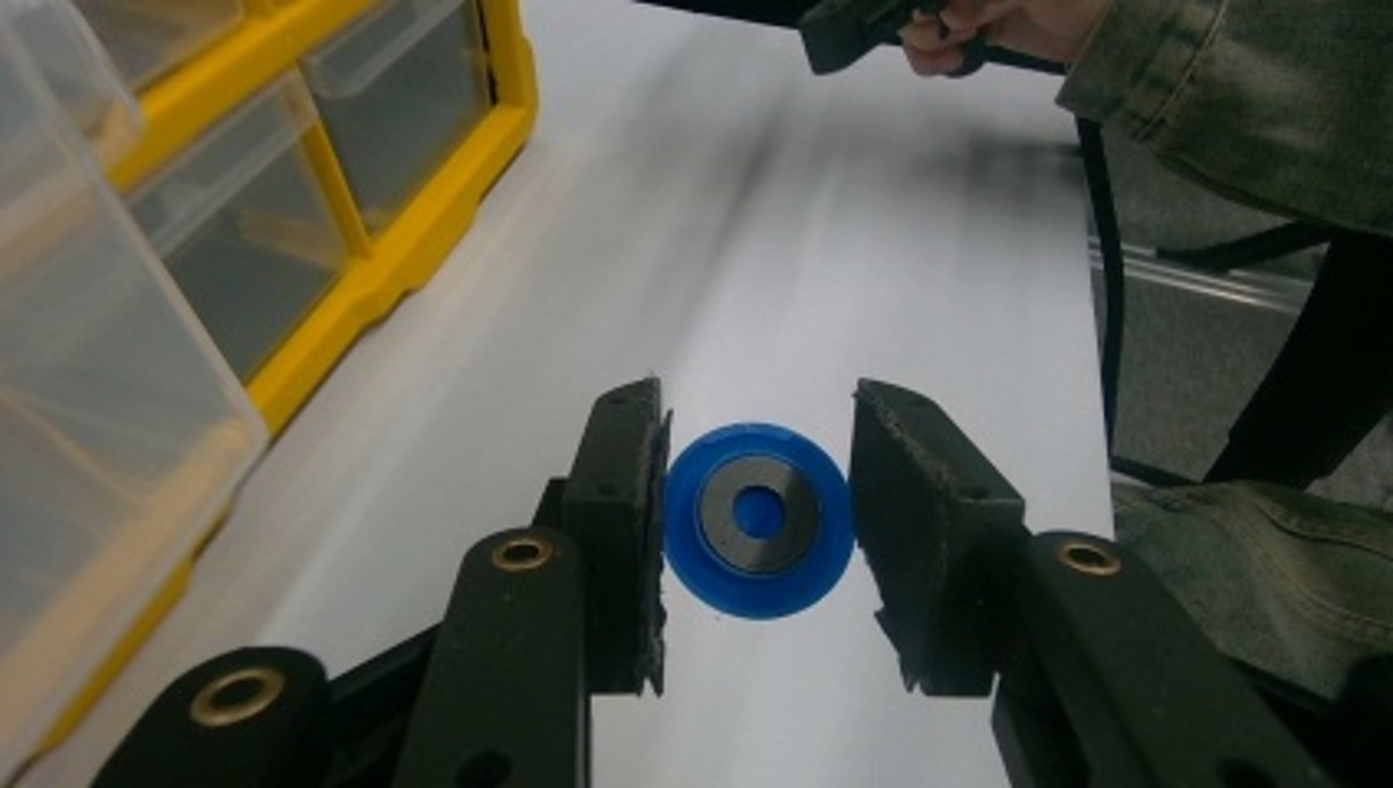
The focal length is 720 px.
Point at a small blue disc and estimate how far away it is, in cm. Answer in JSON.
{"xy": [757, 510], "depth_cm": 8.8}
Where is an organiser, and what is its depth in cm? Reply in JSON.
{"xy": [399, 73], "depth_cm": 28.0}
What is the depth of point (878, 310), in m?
0.320
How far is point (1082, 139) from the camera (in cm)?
40.0
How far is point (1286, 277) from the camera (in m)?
1.313
